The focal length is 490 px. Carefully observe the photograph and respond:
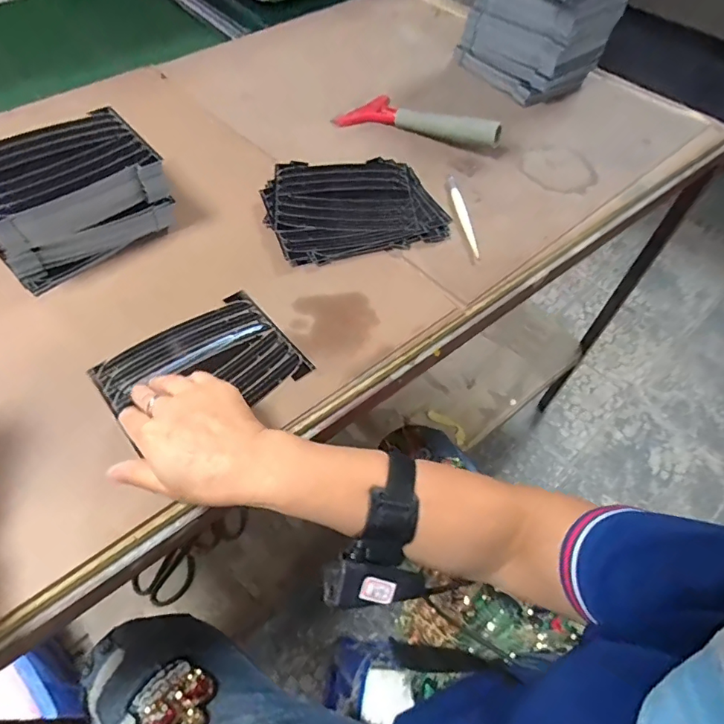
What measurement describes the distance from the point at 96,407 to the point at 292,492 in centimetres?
19.2

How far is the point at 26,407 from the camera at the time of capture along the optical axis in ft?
1.251

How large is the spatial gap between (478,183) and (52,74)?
0.768 metres

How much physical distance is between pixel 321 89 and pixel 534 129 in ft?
1.003

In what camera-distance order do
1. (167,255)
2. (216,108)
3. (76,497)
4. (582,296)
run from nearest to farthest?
(76,497) → (167,255) → (216,108) → (582,296)

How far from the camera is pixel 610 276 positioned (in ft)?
4.823

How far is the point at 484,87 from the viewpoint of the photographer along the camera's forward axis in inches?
28.35

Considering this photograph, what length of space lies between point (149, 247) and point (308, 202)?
18.0 cm

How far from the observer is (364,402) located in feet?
1.425

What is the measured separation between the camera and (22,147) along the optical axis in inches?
17.57

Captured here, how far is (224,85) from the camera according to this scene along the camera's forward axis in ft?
2.261

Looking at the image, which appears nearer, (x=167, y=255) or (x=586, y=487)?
(x=167, y=255)

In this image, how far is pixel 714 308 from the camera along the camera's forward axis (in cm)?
137.0

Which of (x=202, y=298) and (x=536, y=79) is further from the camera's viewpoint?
(x=536, y=79)

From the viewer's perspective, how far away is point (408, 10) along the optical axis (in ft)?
2.818

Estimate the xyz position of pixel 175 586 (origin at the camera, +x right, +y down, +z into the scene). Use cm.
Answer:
(-30.3, 36.4, 76.8)

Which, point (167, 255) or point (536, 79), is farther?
point (536, 79)

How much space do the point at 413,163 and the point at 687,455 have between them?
102.7 centimetres

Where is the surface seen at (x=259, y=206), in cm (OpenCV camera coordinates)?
(-11.7, -17.6, 54.5)

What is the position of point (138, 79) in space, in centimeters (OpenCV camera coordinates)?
(-33.0, -41.6, 70.3)

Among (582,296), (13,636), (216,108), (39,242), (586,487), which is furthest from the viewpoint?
(582,296)

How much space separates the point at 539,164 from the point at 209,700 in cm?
70.7

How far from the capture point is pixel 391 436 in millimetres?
693
